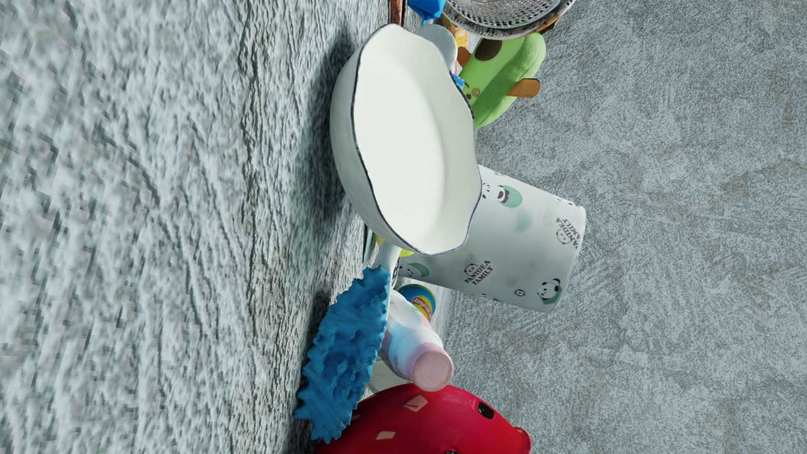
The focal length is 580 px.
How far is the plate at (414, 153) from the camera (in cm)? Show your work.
Edges: (392, 24), (420, 253)
Actual span ≈ 20.8 cm
Span in pixels = √((420 − 392)² + (253 − 24)²) = 231 px
Distance from the camera = focal length × actual span ÷ span in pixels = 580 × 20.8 ÷ 231 = 52.2 cm
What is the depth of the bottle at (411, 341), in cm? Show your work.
Edges: (389, 299), (451, 377)
Actual span ≈ 10.5 cm
Span in pixels = √((451 − 389)² + (377 − 299)²) = 100 px
Distance from the camera = focal length × actual span ÷ span in pixels = 580 × 10.5 ÷ 100 = 60.9 cm
